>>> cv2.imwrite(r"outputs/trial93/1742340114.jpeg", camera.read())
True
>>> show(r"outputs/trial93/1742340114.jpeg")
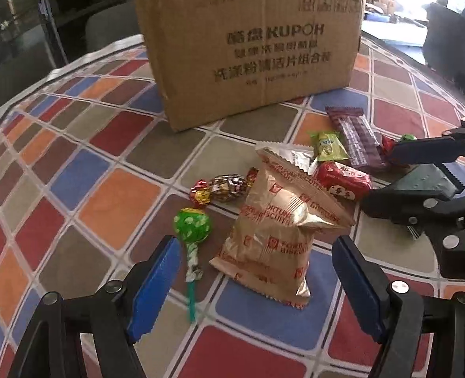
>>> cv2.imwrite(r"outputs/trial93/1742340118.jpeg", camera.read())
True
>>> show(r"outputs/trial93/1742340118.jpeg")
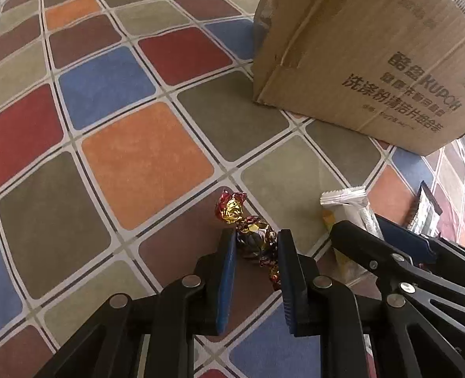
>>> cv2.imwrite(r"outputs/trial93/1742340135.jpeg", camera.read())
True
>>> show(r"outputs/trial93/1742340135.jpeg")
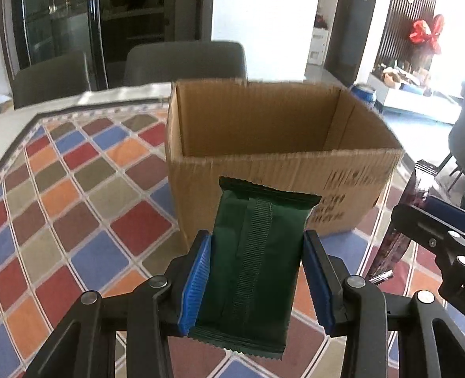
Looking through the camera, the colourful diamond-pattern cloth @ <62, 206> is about 32 centimeters away.
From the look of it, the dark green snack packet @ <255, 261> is 11 centimeters from the camera.
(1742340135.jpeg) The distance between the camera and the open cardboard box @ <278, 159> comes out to 18 centimeters.
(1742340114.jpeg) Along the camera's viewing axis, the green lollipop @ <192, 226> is 15 centimeters out.
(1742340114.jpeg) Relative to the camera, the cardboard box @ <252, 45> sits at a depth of 19 centimeters.
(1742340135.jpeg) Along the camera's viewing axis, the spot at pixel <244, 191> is 12 centimeters out.
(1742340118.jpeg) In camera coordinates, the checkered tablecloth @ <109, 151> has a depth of 14 centimeters.
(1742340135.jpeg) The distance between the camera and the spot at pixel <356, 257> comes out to 28 centimeters.
